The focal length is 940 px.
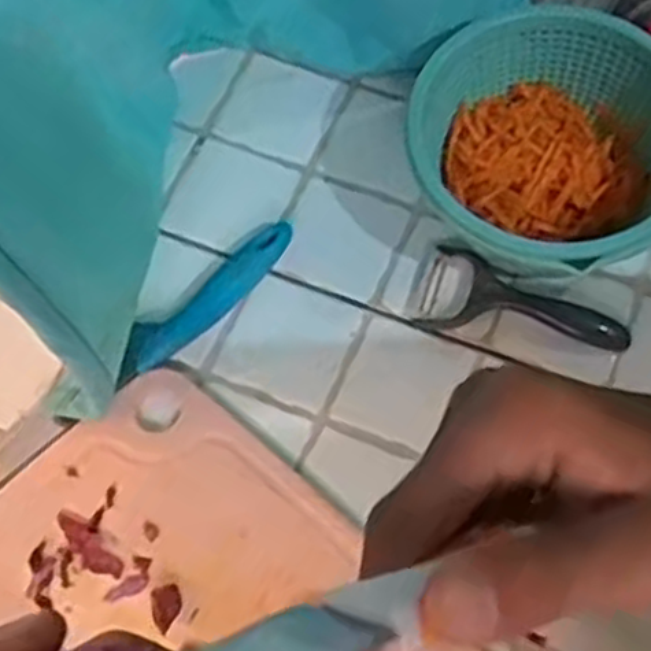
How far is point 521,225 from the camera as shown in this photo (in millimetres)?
626

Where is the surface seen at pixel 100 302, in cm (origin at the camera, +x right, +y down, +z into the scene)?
(-12.3, -1.2, 53.8)

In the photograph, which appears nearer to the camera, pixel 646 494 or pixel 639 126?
pixel 646 494

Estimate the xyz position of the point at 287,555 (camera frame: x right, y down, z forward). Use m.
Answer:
(-0.023, 0.138, 0.561)

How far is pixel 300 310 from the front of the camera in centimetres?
63.9

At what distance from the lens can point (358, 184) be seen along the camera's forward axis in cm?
68.2

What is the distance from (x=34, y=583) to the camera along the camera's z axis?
0.57 meters

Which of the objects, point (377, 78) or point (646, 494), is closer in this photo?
point (646, 494)

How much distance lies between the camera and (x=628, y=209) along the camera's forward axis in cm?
62.2

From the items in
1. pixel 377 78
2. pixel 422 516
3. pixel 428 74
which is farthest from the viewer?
pixel 377 78

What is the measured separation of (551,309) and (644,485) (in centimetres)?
40.4

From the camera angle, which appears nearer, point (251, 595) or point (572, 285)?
point (251, 595)

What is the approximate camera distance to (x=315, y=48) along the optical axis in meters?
0.70

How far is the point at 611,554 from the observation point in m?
0.21

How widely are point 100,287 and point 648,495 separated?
0.38 metres

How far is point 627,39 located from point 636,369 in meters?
0.22

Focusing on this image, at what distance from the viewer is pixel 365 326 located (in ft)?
2.07

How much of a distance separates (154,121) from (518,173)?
0.762 ft

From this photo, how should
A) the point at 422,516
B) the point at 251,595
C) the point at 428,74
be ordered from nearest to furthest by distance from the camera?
the point at 422,516
the point at 251,595
the point at 428,74

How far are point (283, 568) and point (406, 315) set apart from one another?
0.19 m

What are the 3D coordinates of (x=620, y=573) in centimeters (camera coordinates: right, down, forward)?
(6.7, 5.7, 20.7)

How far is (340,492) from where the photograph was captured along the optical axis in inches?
22.98

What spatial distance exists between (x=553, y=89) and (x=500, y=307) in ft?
0.54
